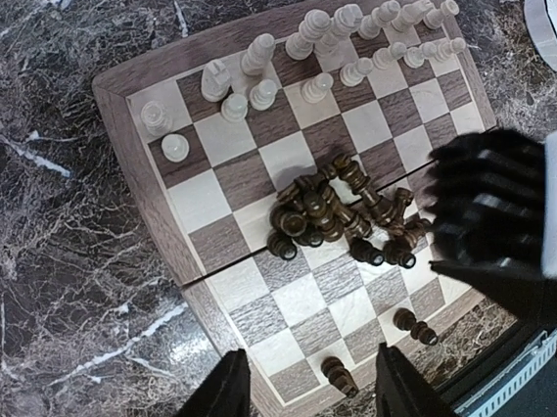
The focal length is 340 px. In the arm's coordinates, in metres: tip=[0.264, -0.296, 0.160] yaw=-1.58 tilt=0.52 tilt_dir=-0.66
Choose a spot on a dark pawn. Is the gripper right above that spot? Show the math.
Dark pawn: pixel (281, 248)
Spot straight below the gripper: (248, 271)
Gap right in the image ≈ 0.016 m
Gap up in the image ≈ 0.019 m
Image right, in the arm's axes = (cos(yaw), sin(yaw)) = (cos(-1.58), sin(-1.58)) = (-0.009, -1.000)
Image up, in the arm's axes = (-sin(yaw), cos(yaw)) = (1.000, -0.009)
Move = gap right · image right + gap up · image up = 0.016 · (-0.009, -1.000) + 0.019 · (1.000, -0.009) = (0.019, -0.016) m
New position = tip + move = (0.264, -0.296) + (0.019, -0.016) = (0.283, -0.312) m
Length of the move = √(0.019² + (-0.016)²) = 0.025 m
Lined up (within 0.02 m)? 0.025 ≥ 0.02, so no
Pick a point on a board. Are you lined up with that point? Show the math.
Board: pixel (206, 205)
Spot straight below the gripper: (248, 271)
Gap right in the image ≈ -0.024 m
Gap up in the image ≈ 0.043 m
Image right, in the arm's axes = (cos(yaw), sin(yaw)) = (cos(-1.58), sin(-1.58)) = (-0.009, -1.000)
Image up, in the arm's axes = (-sin(yaw), cos(yaw)) = (1.000, -0.009)
Move = gap right · image right + gap up · image up = -0.024 · (-0.009, -1.000) + 0.043 · (1.000, -0.009) = (0.043, 0.024) m
New position = tip + move = (0.264, -0.296) + (0.043, 0.024) = (0.307, -0.272) m
Length of the move = √(0.043² + 0.024²) = 0.049 m
Lined up (within 0.02 m)? 0.049 ≥ 0.02, so no
